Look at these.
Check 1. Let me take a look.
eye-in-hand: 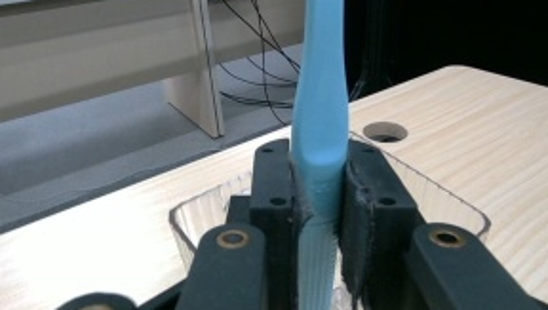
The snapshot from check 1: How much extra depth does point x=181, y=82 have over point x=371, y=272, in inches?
Depth difference is 77.2 in.

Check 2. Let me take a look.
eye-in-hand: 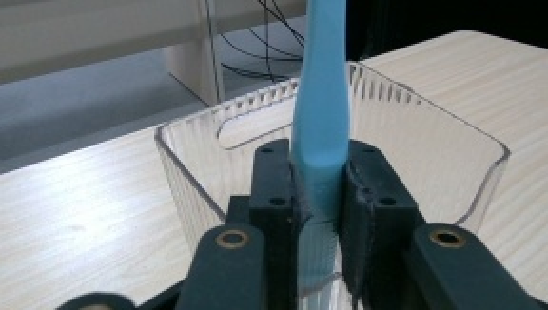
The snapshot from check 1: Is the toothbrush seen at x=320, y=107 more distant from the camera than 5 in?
No.

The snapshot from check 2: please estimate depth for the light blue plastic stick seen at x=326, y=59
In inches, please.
About 3.3 in.

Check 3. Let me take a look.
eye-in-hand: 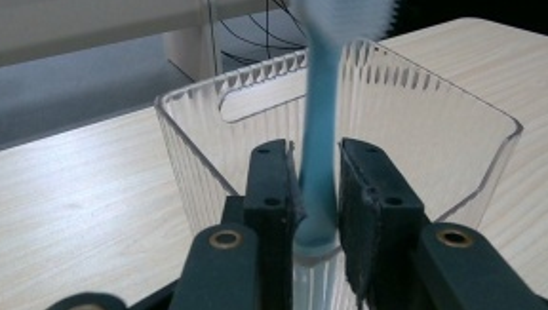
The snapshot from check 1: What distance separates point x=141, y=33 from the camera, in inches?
Maybe 60.7 in.

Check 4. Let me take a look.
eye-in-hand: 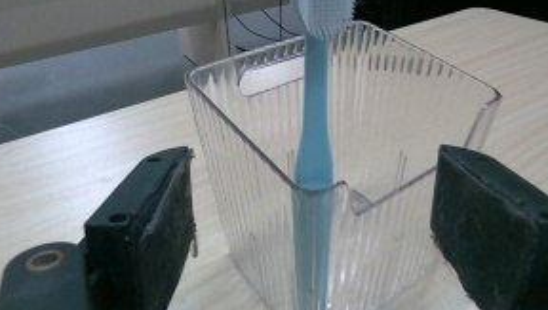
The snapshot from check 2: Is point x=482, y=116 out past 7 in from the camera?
Yes.

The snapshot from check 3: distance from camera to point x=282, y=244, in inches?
About 3.0 in.

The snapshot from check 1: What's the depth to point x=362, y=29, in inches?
It's roughly 56.3 in from the lens.

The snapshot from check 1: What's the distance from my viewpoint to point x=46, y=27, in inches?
Depth: 54.9 in.

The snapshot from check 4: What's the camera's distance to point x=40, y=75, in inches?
Roughly 91.4 in from the viewpoint.

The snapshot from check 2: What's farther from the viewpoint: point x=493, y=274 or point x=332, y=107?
Point x=332, y=107 is deeper.

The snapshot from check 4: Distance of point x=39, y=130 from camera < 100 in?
Yes.

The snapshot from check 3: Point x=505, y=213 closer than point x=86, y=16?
Yes.

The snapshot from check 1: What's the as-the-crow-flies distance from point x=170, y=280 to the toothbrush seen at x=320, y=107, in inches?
About 10.2 in, straight-line.

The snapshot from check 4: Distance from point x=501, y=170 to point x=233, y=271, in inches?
Close to 7.3 in.

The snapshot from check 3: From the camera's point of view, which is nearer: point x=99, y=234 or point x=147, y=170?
Point x=99, y=234 sits closer.

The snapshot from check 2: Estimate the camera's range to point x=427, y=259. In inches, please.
Around 2.6 in.

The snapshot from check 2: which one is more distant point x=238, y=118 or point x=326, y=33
That's point x=238, y=118.

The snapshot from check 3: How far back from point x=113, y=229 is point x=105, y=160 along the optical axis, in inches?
2.5 in, approximately.

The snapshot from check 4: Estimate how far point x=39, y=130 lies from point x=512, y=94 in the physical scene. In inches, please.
Best guess: 76.2 in.

